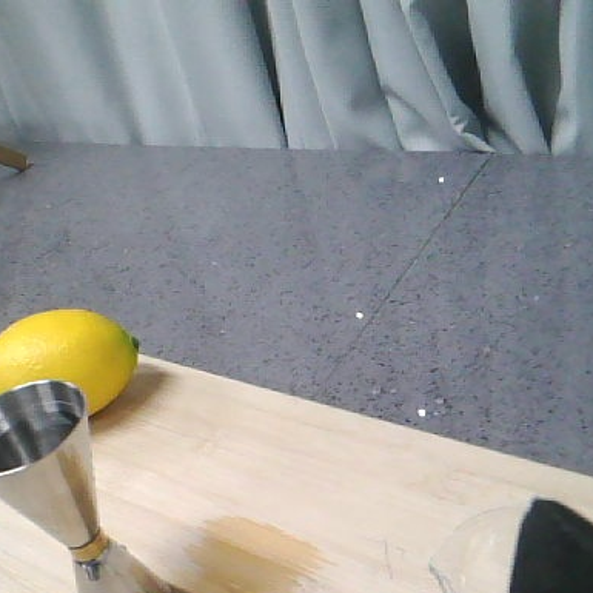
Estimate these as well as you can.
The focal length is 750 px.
Estimate the gripper-frame move that brings the fingertips to the brownish wet stain at <253, 569>. Answer in centimetres. -> left 0.2 / down 13.4 / forward 17.9
From fingertips to the wooden cutting board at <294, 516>, what's the distance, in centimetres? Digits only. -> 23.7
Quick check: fingertips to the steel jigger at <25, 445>, along the approach axis, how far, in centimetres? Digits only. -> 15.3
Is the steel jigger on the left or right of the gripper as seen in the photo? -> left
